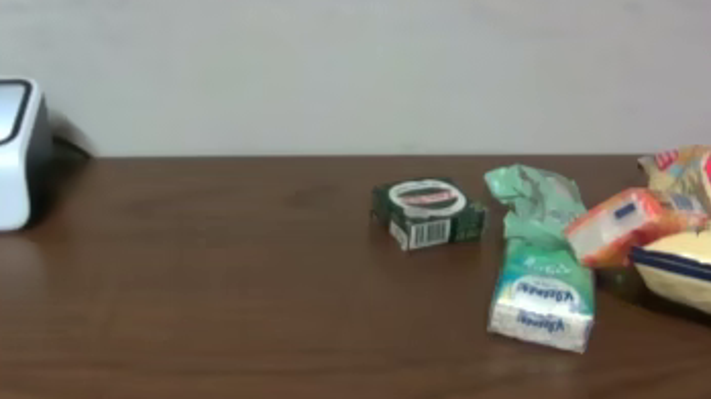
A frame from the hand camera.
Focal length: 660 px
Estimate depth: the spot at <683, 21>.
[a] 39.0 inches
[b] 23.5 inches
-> b
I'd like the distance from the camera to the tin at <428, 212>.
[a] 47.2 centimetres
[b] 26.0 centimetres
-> a
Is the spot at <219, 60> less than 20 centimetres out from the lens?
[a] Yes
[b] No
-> b
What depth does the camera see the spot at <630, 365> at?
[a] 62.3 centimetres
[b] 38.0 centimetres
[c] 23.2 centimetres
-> b
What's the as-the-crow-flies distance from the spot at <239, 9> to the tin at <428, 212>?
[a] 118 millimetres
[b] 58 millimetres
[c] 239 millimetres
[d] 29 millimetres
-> c
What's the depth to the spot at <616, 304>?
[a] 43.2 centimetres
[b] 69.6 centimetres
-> a
